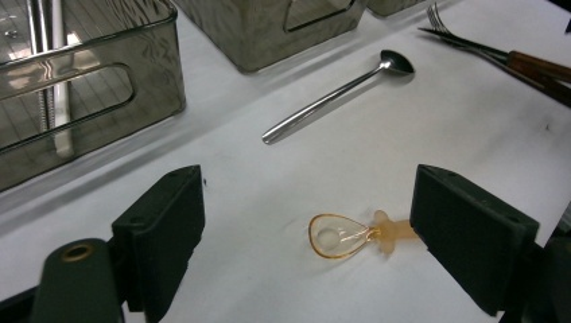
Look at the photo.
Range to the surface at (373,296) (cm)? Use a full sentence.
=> The depth of the surface at (373,296) is 17.3 cm.
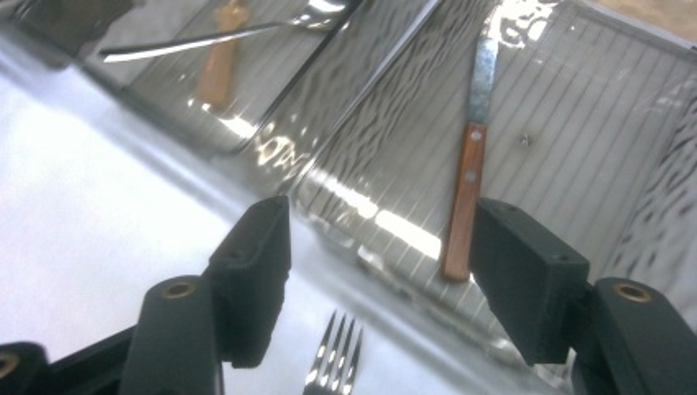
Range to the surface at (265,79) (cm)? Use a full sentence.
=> The depth of the surface at (265,79) is 25.5 cm.
